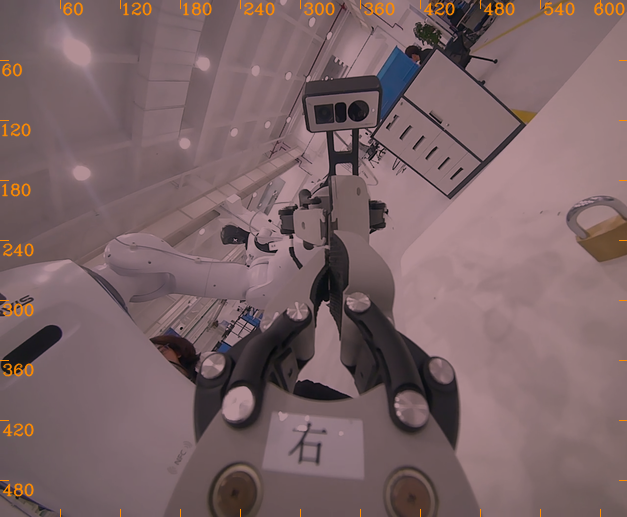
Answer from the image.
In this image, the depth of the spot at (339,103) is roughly 0.2 m.
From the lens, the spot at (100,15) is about 1.9 m away.
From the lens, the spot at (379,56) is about 5.3 m away.
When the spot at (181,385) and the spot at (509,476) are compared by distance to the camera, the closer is the spot at (509,476).
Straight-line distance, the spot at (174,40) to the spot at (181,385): 4.0 m.
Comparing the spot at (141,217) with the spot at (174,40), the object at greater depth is the spot at (141,217).
